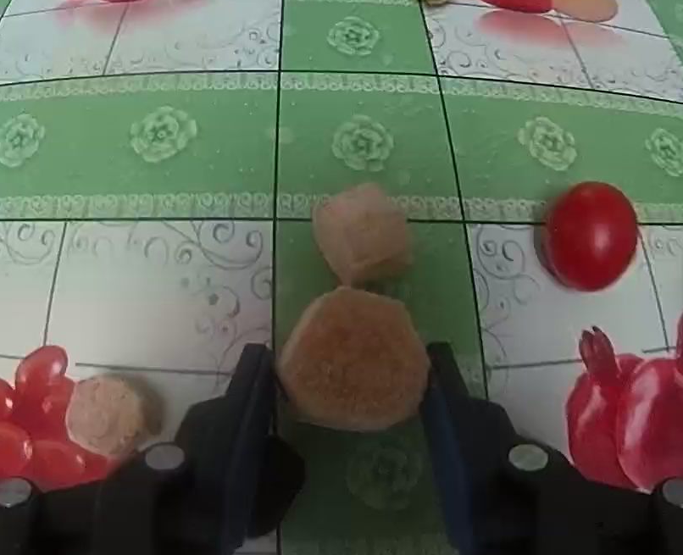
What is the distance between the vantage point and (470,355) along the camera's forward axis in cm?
14.3

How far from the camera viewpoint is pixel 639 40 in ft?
0.66

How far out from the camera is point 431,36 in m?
0.19

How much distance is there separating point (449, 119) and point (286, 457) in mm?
122

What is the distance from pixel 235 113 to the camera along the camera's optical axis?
0.548ft

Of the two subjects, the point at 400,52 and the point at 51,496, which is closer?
the point at 51,496

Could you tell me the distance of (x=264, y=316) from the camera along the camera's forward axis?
0.468ft

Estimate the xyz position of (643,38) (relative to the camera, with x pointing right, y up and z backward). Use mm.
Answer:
(148, 112, -202)

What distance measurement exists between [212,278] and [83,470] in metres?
0.07

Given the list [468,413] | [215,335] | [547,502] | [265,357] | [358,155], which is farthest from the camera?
[358,155]

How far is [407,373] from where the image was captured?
4.22 inches

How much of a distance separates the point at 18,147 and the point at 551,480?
188 mm

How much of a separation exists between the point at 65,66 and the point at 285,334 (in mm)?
137

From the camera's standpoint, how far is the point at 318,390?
0.343ft

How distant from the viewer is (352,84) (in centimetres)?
17.5

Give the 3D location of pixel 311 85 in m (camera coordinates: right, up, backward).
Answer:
(-0.011, 0.067, -0.174)

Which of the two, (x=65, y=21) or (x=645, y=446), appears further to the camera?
(x=65, y=21)

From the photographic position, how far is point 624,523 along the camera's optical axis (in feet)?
0.23

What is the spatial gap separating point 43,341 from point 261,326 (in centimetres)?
6.6

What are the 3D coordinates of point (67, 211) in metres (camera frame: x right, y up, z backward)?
(-0.088, 0.019, -0.150)

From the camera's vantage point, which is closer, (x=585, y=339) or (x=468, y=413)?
(x=468, y=413)

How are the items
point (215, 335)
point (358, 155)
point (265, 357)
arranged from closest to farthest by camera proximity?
point (265, 357) → point (215, 335) → point (358, 155)

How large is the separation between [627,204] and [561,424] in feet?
0.22
